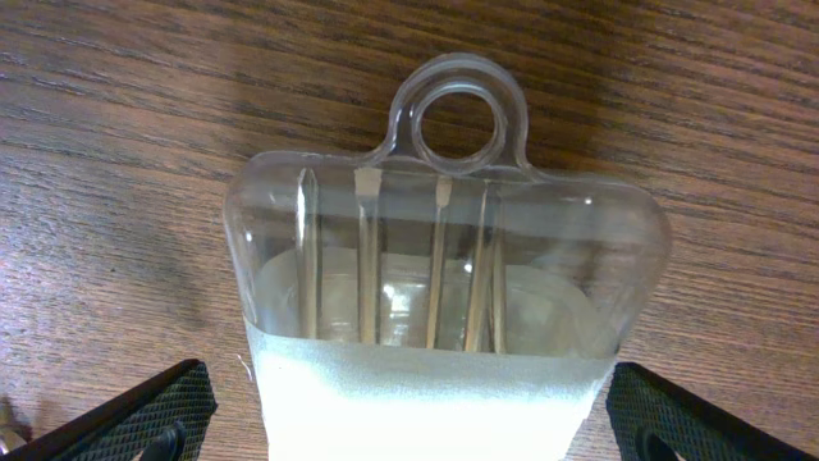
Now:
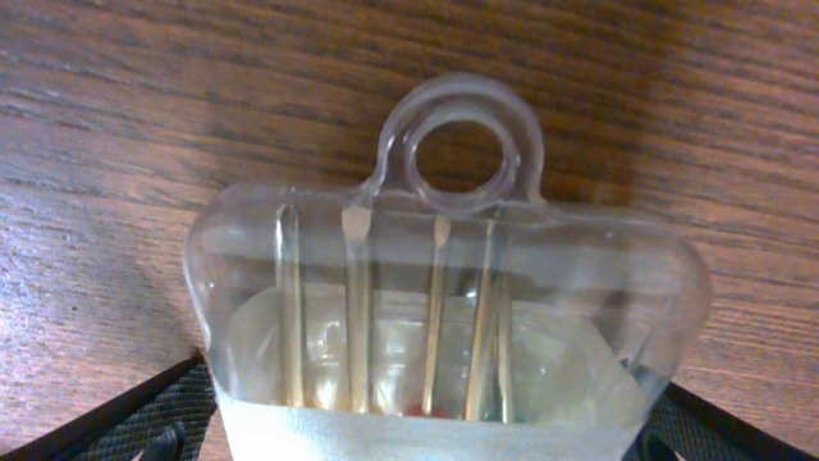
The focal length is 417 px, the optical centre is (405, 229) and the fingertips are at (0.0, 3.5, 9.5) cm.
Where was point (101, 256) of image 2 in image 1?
[138, 222]
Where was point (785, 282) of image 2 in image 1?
[753, 252]
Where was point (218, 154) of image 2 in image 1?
[245, 129]
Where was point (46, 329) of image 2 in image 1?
[87, 290]
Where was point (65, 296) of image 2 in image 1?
[105, 259]
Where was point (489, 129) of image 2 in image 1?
[483, 101]
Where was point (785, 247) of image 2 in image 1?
[753, 219]
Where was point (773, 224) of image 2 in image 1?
[742, 197]
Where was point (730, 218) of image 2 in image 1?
[703, 191]
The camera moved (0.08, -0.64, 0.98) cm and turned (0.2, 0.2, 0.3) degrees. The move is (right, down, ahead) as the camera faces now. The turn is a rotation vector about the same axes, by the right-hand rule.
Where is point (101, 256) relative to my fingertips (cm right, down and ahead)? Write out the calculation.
Same point in image 1: (138, 222)
Lens distortion: small
Corrected for the turn = (138, 222) rotated by (-0.2, -0.2, -0.3) degrees = (136, 225)
Shift in x = 136 - 101 = 35 px
Pixels from centre = 136 - 405 = -269 px
Depth = (focal length · move right - pixels from centre · move ahead) / shift = (417 · 0.08 - (-269) · 0.98) / 35 = (33.36 - (-263.62)) / 35 = 296.98 / 35 = 8.5 cm
Right of the camera = (x - centre x) · depth / focal length = (101 - 405) · 8.5 / 417 = -6.2 cm
Down from the camera = (y - centre y) · depth / focal length = (256 - 229) · 8.5 / 417 = 0.6 cm
From the fingertips = (right, down, depth) - fingertips = (-6.2, 0.6, 8.5) - (0.0, 3.5, 9.5) = (-6.2, -2.9, -1.0) cm
Between the fingers? no
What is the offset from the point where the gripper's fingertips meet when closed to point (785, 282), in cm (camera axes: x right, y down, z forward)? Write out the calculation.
Same point in image 1: (753, 252)
Lens distortion: small
Corrected for the turn = (753, 252) rotated by (-0.2, -0.2, -0.3) degrees = (751, 252)
Shift in x = 751 - 785 = -34 px
Pixels from centre = 751 - 405 = 346 px
Depth = (focal length · move right - pixels from centre · move ahead) / shift = (417 · 0.08 - 346 · 0.98) / (-34) = (33.36 - 339.08) / (-34) = -305.72 / (-34) = 9.0 cm
Right of the camera = (x - centre x) · depth / focal length = (785 - 405) · 9.0 / 417 = 8.2 cm
Down from the camera = (y - centre y) · depth / focal length = (282 - 229) · 9.0 / 417 = 1.1 cm
From the fingertips = (right, down, depth) - fingertips = (8.2, 1.1, 9.0) - (0.0, 3.5, 9.5) = (8.2, -2.4, -0.5) cm
Between the fingers? no
